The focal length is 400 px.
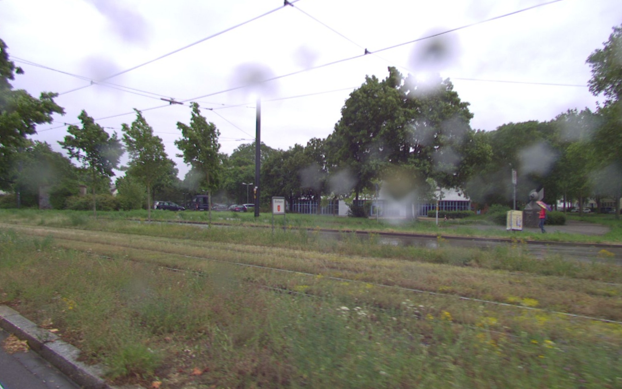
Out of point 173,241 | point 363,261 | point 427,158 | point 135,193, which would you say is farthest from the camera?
point 135,193

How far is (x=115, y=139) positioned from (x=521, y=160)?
45.2m

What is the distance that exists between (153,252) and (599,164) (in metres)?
34.0

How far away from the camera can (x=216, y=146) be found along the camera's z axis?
20.5m

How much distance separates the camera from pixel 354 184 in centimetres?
3703

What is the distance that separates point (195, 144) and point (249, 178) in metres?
50.6

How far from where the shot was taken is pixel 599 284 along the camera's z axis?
7104 millimetres

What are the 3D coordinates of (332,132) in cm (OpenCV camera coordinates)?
(218, -586, 3903)

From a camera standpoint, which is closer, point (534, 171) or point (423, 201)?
point (534, 171)

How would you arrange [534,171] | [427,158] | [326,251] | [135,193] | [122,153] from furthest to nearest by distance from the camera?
[534,171] > [135,193] > [427,158] > [122,153] > [326,251]

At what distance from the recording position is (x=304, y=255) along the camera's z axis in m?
11.7

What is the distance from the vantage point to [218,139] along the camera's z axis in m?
20.6

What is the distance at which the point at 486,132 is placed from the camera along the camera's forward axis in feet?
106

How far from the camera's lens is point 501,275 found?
8.05 meters

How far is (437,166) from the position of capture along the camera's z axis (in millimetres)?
33083

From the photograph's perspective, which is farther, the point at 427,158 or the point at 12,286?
the point at 427,158

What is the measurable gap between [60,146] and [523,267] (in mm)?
27517

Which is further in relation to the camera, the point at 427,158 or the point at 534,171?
the point at 534,171

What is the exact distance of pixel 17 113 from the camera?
10.1m

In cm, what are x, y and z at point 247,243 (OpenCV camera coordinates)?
(-236, 182, 1526)

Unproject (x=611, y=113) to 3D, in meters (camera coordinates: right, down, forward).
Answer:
(26.61, -6.97, 34.55)

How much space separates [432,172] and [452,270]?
21423mm

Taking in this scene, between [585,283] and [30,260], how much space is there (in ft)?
37.3
